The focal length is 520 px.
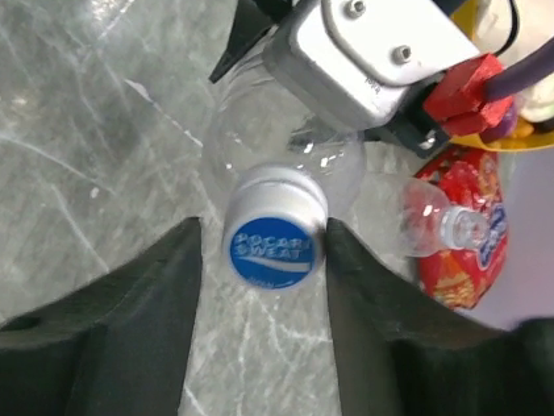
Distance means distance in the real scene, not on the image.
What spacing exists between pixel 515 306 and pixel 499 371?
805 millimetres

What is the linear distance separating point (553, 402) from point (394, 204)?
1.221 feet

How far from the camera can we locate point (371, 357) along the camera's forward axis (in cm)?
6.2

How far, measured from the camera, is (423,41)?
6.00 inches

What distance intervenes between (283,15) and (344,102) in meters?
0.063

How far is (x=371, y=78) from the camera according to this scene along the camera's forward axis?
151 millimetres

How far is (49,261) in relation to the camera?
1.258 feet

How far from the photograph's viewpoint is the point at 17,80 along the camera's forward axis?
0.347 meters

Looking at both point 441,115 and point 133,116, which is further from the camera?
point 133,116

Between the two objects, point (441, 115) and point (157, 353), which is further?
point (441, 115)

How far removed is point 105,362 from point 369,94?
0.359ft

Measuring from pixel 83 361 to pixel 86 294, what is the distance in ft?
0.105

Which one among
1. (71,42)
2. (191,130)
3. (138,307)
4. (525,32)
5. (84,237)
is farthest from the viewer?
(525,32)

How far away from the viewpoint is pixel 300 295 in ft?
1.851

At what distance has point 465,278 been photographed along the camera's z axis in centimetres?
66.9

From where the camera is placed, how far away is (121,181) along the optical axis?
0.409 meters

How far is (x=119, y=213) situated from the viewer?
412 millimetres

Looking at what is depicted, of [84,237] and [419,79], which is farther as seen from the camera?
[84,237]

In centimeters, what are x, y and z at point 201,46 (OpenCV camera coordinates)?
(-6.4, -13.8, 43.4)

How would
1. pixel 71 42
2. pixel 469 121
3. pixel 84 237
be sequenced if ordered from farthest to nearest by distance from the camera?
1. pixel 84 237
2. pixel 71 42
3. pixel 469 121

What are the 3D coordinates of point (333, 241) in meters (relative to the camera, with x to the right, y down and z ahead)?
(0.013, 0.008, 0.124)

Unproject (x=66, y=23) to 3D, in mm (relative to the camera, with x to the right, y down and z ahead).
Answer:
(-151, -132, 360)

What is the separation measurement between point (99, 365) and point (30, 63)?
1.118 feet
